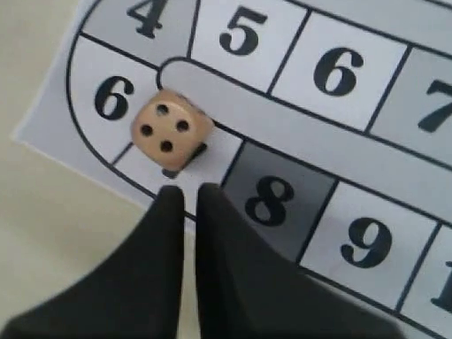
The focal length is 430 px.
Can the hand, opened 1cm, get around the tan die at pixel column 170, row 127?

No

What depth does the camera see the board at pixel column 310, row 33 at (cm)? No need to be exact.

Around 20cm

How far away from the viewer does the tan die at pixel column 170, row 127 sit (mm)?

Around 187mm

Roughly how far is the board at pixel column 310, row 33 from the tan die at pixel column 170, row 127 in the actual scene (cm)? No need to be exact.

Around 8cm

